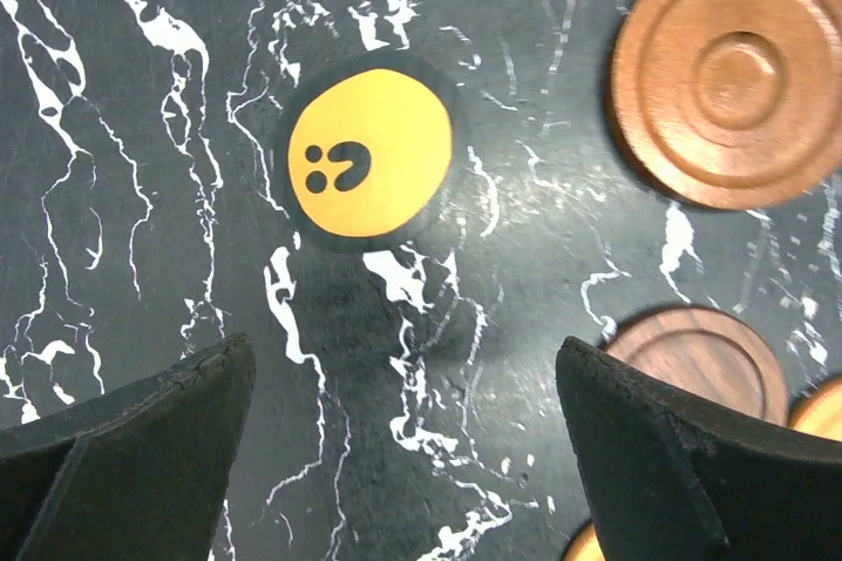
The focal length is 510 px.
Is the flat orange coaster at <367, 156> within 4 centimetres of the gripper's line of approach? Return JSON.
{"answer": true}
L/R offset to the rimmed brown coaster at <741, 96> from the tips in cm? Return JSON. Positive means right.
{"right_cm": 14.3}
